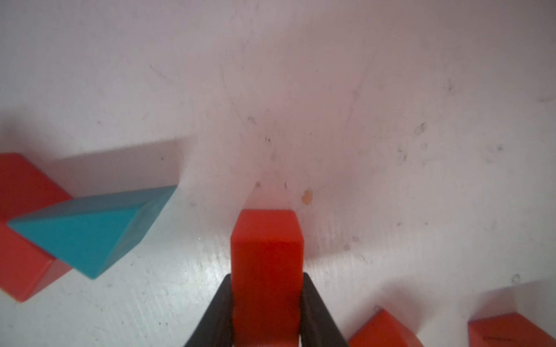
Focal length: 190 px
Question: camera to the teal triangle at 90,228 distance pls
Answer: 7.7 centimetres.

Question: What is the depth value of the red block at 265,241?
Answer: 7.3 centimetres.

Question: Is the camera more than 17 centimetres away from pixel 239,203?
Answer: No.

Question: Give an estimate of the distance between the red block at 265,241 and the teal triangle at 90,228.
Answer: 6.9 centimetres.

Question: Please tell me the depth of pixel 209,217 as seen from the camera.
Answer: 10.3 centimetres.

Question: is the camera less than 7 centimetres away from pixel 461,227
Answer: No.

